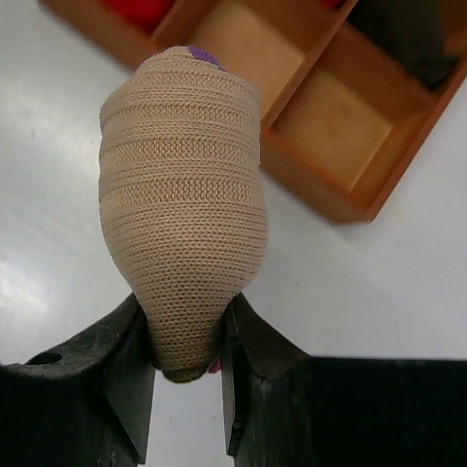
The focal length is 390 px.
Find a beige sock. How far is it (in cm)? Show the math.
Pixel: (183, 215)
Endpoints: (172, 48), (193, 379)
Size in the image = √((193 − 172)² + (379 − 48)²) = 332 px
Real size ≈ 8.9 cm
Distance from the camera = focal length × real size ÷ size in the image = 390 × 8.9 ÷ 332 = 10.5 cm
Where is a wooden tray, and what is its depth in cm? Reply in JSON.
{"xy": [346, 119], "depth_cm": 27.8}
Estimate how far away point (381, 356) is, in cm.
28.8
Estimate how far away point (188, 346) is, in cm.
10.4
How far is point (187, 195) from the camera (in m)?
0.095
